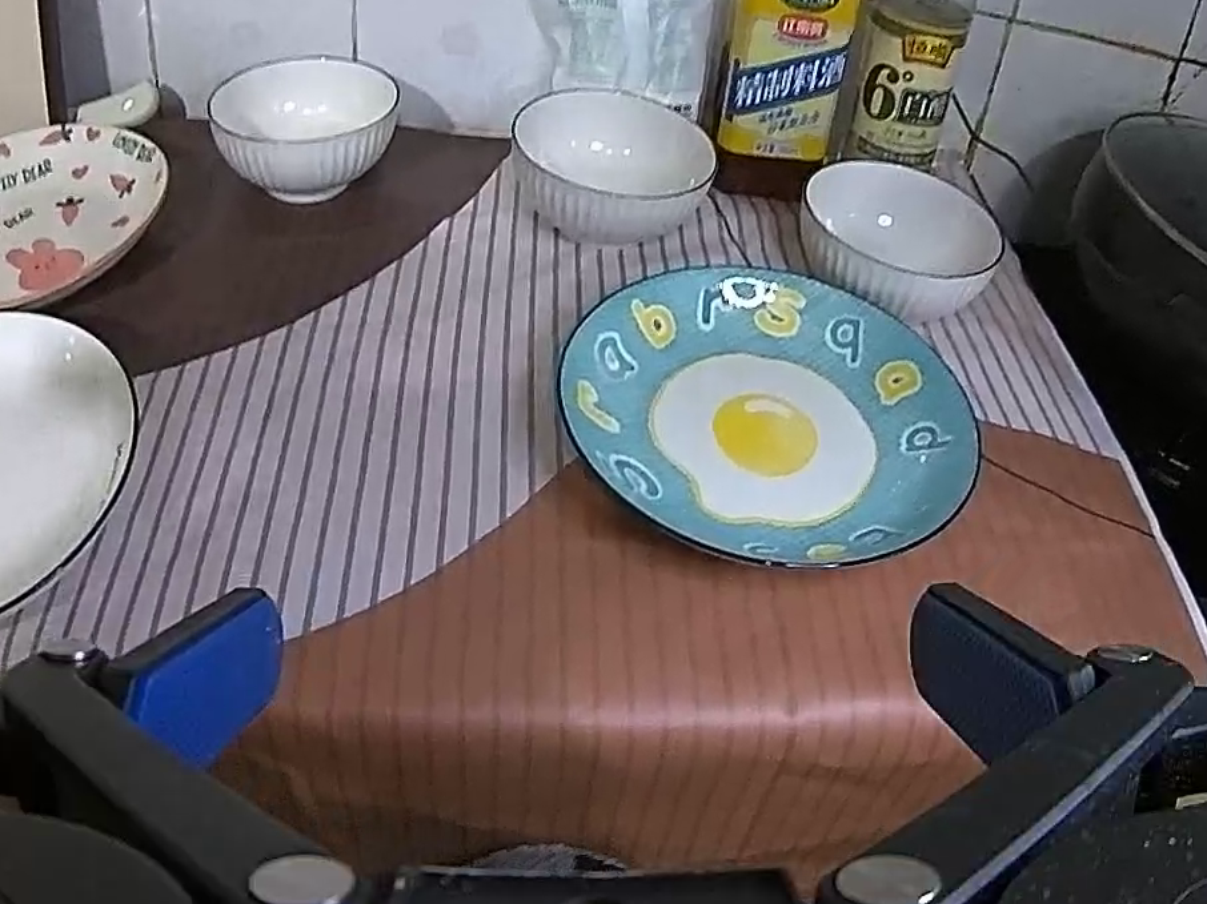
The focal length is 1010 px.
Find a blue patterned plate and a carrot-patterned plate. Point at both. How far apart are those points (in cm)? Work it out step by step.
Blue patterned plate: at (766, 416), depth ≈ 48.2 cm
Carrot-patterned plate: at (25, 217), depth ≈ 55.5 cm
Difference across the image ≈ 45.4 cm
Depth difference = 55.5 - 48.2 = 7.3 cm
Total distance = √(difference across the image² + depth difference²) = √(45.4² + 7.3²) = 46.0 cm
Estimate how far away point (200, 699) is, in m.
0.106
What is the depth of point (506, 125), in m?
0.688
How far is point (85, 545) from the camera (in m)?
0.370
